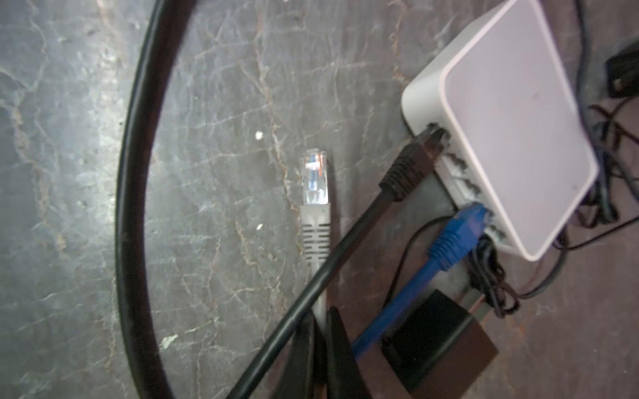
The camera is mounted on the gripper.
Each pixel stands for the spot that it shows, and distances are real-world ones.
The estimated distance from point [208, 340] to point [201, 100] is one hundred one millimetres.
Point [117, 174] lies at a distance from point [494, 372] of about two hundred fifty-four millimetres.
The distance separating point [315, 34] and point [279, 189] is roughly sixty-six millimetres.
Seen from the camera, point [315, 34] lies at a depth of ninety-eight millimetres.
Point [117, 174] and point [494, 372] differ in depth, and the closer of them is point [117, 174].
Point [279, 189] appears at a camera distance of one hundred three millimetres.
